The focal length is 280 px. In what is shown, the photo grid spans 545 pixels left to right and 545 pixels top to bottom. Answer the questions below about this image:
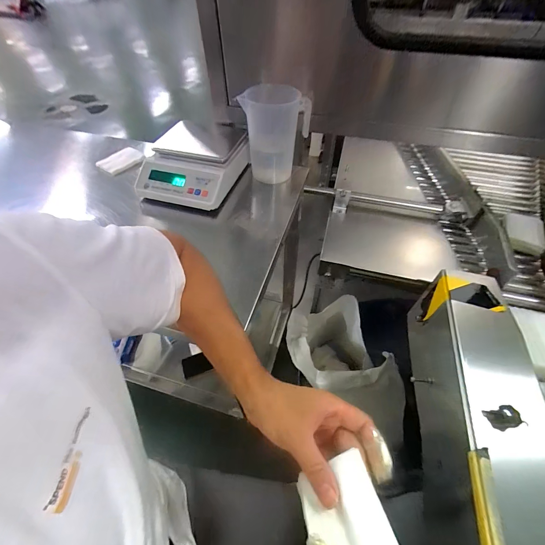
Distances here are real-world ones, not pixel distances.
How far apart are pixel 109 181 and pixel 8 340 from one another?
23.60 inches

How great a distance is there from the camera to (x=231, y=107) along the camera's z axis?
666 mm

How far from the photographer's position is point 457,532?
24.55 inches

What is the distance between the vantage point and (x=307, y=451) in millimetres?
285

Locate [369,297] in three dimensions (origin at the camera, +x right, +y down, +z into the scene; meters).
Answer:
(0.351, 0.090, 1.020)

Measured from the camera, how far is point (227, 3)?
0.47 meters

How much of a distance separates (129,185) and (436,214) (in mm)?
702

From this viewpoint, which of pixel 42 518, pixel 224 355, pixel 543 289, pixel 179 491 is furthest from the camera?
pixel 543 289

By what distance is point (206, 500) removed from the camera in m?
0.53

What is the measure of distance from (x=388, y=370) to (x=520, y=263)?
1.151 ft

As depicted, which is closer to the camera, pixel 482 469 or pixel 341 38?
pixel 482 469

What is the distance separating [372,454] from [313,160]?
2.43 m

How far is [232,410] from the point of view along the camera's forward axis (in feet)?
2.98

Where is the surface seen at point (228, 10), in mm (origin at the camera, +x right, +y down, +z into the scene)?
(-79, -470, 507)

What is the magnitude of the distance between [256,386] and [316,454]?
0.294ft

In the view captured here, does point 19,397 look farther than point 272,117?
No

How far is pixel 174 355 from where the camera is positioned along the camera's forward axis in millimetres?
1026

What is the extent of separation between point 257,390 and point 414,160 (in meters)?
0.81

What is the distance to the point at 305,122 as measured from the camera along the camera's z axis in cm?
65.9

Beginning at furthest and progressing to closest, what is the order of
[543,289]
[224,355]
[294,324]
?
[294,324] → [543,289] → [224,355]

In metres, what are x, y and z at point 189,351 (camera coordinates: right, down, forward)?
(-0.300, 0.284, 1.020)

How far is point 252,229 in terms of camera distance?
58.2cm
